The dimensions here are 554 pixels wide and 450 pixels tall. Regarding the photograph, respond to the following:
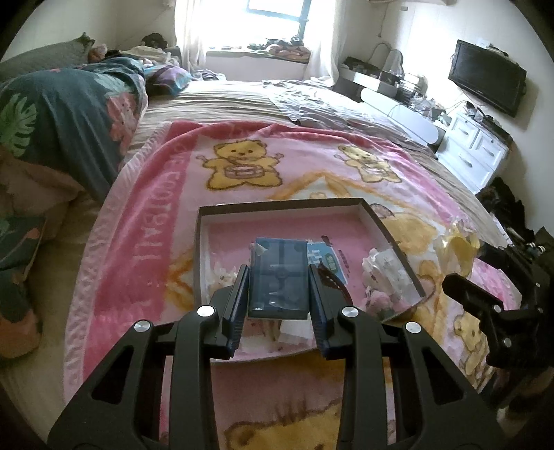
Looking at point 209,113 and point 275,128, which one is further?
point 209,113

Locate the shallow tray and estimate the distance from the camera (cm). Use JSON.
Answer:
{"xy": [277, 204], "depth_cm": 35.2}

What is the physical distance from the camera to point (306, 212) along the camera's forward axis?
1.223 feet

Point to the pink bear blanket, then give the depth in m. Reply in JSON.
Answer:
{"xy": [145, 242], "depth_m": 0.290}

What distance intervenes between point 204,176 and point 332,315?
40.9cm

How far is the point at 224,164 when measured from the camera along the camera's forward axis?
0.463 metres

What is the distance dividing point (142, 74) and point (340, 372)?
1203 millimetres

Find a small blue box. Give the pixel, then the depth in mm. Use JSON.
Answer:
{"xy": [279, 277], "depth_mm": 103}

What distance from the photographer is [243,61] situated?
6.792 feet

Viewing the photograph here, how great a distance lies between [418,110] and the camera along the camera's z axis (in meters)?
1.584

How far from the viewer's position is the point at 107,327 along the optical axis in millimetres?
185

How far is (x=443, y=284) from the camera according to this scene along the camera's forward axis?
112 mm

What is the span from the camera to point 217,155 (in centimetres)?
48.9

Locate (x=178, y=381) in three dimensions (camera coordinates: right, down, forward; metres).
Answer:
(-0.028, 0.046, 0.043)

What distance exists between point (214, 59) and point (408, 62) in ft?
7.574

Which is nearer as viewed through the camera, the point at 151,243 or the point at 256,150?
the point at 151,243

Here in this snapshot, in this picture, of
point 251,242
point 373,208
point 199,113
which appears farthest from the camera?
point 199,113

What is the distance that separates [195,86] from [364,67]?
7.809 ft

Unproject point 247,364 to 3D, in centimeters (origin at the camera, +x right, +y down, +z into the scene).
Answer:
(-3.3, 15.8, 19.5)

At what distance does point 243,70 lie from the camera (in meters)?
2.151
